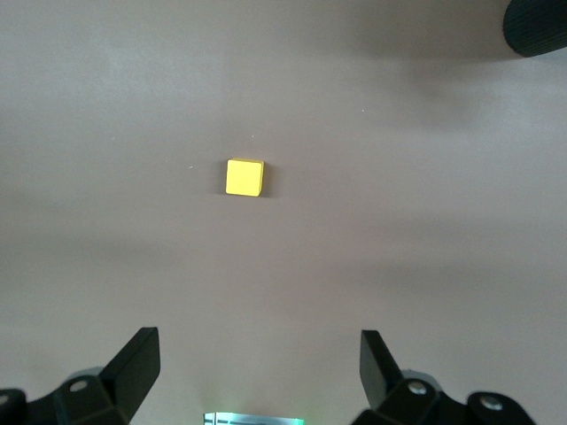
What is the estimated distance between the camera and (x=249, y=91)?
0.52m

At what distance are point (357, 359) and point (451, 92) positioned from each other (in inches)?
18.88

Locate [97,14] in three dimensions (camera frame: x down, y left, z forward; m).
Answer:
(-0.294, 0.277, 0.501)

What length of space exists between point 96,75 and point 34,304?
1.388ft

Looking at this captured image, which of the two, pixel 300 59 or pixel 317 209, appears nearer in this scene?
pixel 300 59

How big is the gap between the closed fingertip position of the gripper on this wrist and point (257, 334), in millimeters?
486

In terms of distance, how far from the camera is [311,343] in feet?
2.04

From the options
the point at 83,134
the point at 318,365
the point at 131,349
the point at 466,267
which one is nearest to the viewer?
the point at 131,349

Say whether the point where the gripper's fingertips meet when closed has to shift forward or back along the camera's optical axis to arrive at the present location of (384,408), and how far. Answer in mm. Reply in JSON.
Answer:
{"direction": "back", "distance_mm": 68}

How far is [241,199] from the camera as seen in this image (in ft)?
1.84

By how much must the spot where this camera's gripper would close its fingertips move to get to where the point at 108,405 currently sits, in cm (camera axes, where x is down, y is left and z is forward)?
(0.1, 4.5, -5.7)

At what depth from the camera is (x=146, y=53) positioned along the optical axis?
51.2 cm

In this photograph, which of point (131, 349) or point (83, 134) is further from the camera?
point (83, 134)

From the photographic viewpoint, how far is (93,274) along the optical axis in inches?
23.66

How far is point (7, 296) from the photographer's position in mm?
615

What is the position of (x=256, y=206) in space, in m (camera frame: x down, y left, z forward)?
(-0.012, 0.048, 0.565)

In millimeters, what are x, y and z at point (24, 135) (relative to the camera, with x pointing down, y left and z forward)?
(-127, 420, 545)

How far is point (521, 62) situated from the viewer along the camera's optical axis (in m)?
0.50

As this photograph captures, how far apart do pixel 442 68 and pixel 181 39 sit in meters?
0.39

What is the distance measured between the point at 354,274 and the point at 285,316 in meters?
0.14

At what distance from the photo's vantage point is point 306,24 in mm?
497

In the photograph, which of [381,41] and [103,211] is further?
[103,211]

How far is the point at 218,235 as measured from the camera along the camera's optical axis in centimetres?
57.8

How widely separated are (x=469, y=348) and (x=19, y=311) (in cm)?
82.5

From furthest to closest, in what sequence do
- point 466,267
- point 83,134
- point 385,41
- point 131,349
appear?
point 466,267, point 83,134, point 385,41, point 131,349

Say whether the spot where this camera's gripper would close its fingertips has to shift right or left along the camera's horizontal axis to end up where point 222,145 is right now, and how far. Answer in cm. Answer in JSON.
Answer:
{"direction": "left", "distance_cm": 8.9}

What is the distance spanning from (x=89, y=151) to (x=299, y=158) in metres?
0.34
